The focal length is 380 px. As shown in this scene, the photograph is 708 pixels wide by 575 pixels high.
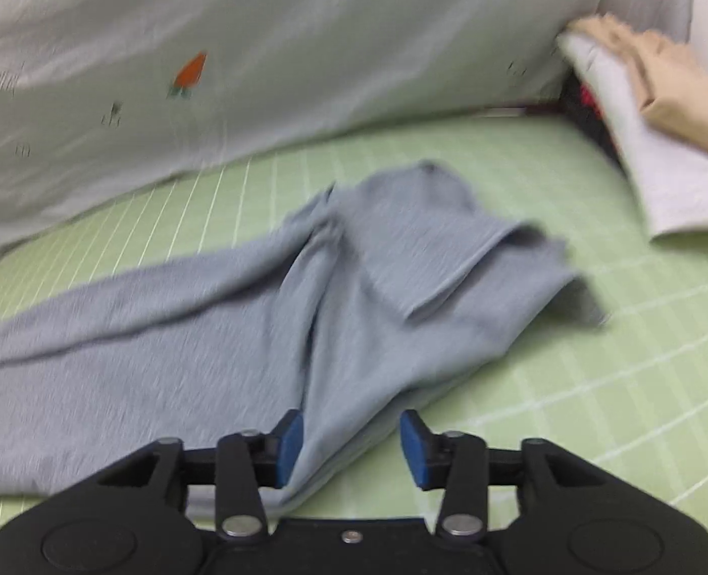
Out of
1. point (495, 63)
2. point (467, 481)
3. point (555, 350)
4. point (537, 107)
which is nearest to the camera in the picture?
point (467, 481)

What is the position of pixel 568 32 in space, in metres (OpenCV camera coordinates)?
(0.278, -0.347, 0.354)

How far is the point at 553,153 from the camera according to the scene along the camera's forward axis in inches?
15.77

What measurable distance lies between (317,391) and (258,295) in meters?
0.096

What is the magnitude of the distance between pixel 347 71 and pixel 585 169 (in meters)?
0.302

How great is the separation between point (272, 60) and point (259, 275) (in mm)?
278

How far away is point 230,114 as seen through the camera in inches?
16.79

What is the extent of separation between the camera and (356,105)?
1.428ft

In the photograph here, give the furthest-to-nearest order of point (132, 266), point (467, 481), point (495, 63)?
point (495, 63) > point (132, 266) > point (467, 481)

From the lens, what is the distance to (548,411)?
0.634 feet

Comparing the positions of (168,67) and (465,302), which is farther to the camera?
(168,67)

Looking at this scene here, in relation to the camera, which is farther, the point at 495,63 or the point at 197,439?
the point at 495,63

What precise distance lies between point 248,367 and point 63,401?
0.553ft

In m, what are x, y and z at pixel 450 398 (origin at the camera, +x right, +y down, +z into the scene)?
(0.057, 0.064, 0.210)

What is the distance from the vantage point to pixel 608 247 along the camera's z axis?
0.911ft

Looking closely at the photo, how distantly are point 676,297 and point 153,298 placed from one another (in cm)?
43.8

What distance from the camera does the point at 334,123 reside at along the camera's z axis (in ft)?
1.480

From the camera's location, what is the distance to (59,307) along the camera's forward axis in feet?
0.974

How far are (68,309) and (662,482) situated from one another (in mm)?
499

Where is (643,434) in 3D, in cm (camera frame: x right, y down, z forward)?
(17.9, 8.5, 16.9)

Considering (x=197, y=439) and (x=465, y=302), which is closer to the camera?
(x=197, y=439)

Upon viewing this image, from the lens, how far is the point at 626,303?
0.772 ft

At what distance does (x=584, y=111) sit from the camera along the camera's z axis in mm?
387
